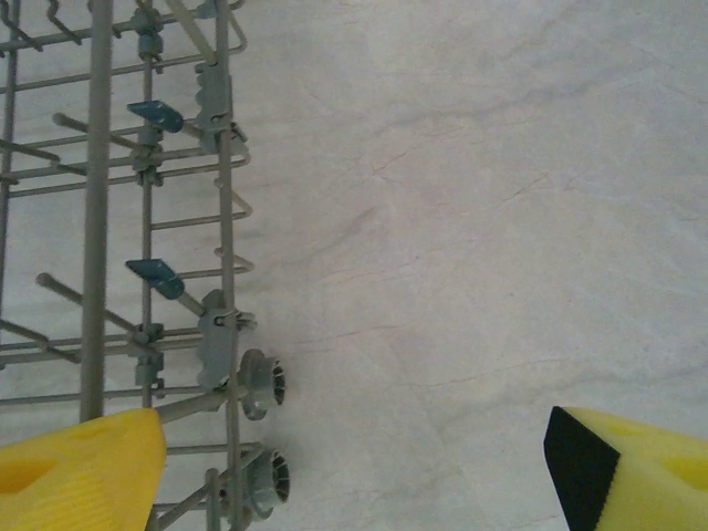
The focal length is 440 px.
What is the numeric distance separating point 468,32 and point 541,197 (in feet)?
0.38

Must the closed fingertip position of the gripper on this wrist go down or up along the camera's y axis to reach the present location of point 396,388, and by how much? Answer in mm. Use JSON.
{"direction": "down", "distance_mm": 31}

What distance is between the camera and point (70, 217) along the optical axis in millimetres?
277

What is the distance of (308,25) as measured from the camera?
282 millimetres

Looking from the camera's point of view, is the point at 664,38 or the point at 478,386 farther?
the point at 664,38

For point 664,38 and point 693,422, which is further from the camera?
point 664,38

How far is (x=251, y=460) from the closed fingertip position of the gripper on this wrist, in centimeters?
14.3

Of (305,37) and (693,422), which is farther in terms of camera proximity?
(305,37)

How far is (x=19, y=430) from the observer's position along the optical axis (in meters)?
0.26

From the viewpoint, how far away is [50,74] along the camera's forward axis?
300mm

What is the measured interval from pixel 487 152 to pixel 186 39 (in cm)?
21.3

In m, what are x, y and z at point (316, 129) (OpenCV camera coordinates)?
(-0.020, -0.085, 0.269)

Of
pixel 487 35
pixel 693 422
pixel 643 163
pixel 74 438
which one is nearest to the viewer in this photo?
pixel 74 438

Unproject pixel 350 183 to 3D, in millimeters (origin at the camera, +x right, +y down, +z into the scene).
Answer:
(1, -50, 260)

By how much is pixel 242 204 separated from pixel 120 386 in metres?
0.13

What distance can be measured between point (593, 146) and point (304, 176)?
169 mm

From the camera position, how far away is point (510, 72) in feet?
0.86

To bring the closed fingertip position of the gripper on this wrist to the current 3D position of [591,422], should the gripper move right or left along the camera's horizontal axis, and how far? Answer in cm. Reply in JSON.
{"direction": "right", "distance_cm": 4.4}

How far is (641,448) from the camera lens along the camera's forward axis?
0.231ft

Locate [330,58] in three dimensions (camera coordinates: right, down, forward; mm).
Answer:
(-12, -134, 276)

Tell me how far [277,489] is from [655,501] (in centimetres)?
18.6

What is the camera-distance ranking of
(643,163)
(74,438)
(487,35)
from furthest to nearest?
(487,35) → (643,163) → (74,438)

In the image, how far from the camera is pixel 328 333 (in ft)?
0.80

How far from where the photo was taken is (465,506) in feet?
0.72

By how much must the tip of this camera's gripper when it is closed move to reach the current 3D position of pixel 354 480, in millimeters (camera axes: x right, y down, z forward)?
(2, 78, 136)

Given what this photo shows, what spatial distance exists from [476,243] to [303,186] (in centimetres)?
10.7

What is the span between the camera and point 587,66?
0.26 m
